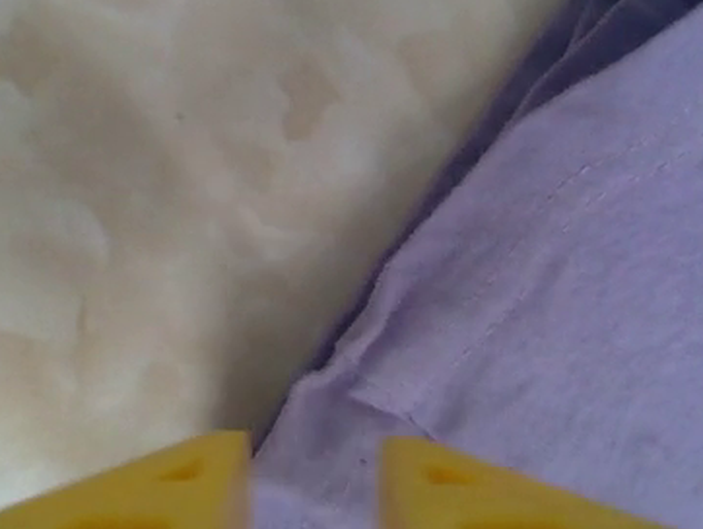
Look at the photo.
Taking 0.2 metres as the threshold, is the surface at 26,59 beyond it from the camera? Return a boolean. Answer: False
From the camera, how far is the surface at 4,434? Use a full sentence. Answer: Along the camera's viewing axis, the surface at 4,434 is 0.117 metres out.
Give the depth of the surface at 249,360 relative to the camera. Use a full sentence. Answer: The distance between the lens and the surface at 249,360 is 0.133 metres.
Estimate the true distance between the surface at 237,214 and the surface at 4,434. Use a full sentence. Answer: The surface at 4,434 lies at a distance from the surface at 237,214 of about 0.050 metres.
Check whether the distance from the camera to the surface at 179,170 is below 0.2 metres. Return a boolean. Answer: True
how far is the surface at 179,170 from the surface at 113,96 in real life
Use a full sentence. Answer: The surface at 113,96 and the surface at 179,170 sit about 0.016 metres from each other.
